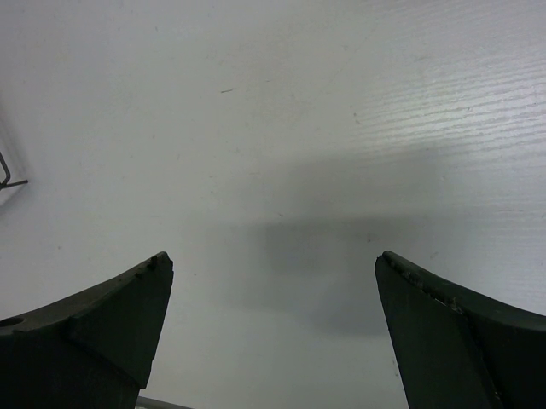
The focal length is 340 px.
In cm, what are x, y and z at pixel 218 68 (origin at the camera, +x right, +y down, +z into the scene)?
(-4.1, -9.8, 24.0)

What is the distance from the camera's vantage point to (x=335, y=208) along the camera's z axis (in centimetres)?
22.2

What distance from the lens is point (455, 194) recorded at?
192 millimetres

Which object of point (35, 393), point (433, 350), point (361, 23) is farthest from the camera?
point (361, 23)

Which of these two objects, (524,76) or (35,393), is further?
(524,76)

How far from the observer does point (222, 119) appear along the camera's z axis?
0.245 metres

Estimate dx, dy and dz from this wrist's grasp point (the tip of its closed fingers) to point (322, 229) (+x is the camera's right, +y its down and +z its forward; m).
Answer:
(0.033, -0.007, 0.079)

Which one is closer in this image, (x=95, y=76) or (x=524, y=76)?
(x=524, y=76)

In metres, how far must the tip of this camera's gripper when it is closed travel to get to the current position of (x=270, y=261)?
0.100

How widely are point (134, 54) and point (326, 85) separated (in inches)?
6.40

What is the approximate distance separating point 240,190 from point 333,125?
8.2 centimetres

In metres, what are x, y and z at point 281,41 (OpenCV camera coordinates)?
(0.004, -0.108, 0.219)

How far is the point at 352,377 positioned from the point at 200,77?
9.58 inches

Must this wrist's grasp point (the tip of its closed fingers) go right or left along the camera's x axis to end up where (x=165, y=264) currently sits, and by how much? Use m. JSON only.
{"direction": "left", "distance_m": 0.044}

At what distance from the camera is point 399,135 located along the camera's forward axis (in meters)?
0.199

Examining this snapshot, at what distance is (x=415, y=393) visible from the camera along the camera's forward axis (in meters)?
0.107

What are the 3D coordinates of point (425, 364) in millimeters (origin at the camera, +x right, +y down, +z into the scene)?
(45, 48, 99)

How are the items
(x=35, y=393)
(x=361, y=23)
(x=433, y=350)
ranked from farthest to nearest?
1. (x=361, y=23)
2. (x=433, y=350)
3. (x=35, y=393)

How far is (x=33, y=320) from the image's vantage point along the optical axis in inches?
2.99

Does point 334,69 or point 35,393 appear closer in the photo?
point 35,393

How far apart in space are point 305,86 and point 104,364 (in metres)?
0.187

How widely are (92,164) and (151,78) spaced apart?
102 mm

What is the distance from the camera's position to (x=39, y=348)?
0.065 m

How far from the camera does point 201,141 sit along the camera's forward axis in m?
0.255

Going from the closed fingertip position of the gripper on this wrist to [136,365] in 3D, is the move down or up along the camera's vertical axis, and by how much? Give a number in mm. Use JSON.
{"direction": "down", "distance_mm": 30}

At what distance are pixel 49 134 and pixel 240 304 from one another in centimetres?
24.8

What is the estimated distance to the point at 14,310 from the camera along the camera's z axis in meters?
0.394
